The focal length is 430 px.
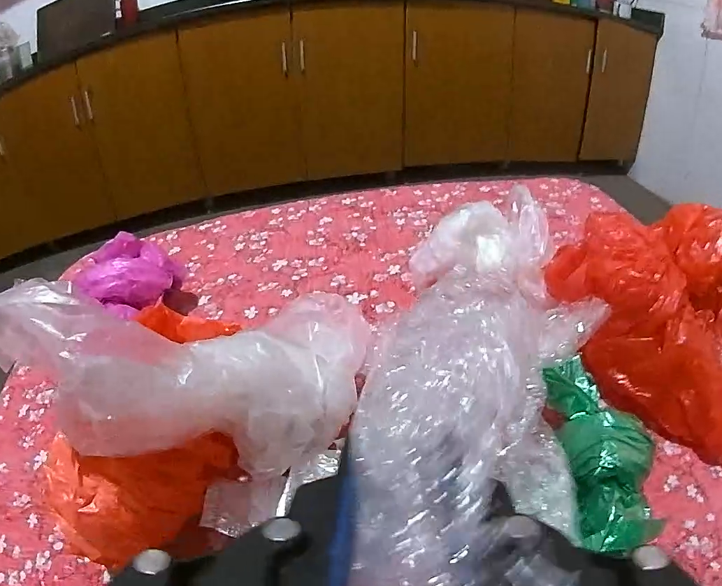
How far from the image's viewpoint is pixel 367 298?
0.266 metres

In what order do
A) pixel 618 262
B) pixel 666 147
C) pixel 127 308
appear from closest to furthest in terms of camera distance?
pixel 618 262, pixel 127 308, pixel 666 147

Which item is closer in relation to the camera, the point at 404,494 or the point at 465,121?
the point at 404,494

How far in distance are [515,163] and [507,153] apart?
0.114m

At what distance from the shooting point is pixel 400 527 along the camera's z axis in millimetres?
76

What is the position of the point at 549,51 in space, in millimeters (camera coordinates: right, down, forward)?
(691, -960, 1360)

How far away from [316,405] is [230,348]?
1.44 inches

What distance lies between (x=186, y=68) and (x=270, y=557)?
151.0 cm

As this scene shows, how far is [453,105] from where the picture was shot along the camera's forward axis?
1.469m

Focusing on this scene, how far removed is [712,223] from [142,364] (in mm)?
269

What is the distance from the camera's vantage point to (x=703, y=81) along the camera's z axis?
1158 mm

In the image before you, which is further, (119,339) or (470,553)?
(119,339)

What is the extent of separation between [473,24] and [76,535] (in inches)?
64.56

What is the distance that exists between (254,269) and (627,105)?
193.4 cm

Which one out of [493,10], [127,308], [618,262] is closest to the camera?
[618,262]

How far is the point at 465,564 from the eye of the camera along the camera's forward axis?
65 mm

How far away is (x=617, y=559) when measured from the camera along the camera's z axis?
5.8 centimetres

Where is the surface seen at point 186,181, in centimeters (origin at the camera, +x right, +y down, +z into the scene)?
(-64.1, -41.5, 145.2)

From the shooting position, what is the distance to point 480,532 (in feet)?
0.229

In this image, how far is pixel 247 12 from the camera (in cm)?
114.6

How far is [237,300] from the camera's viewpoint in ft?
0.897

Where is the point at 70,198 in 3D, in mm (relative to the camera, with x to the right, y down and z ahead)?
(-1115, -391, 1351)

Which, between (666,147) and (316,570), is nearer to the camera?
(316,570)
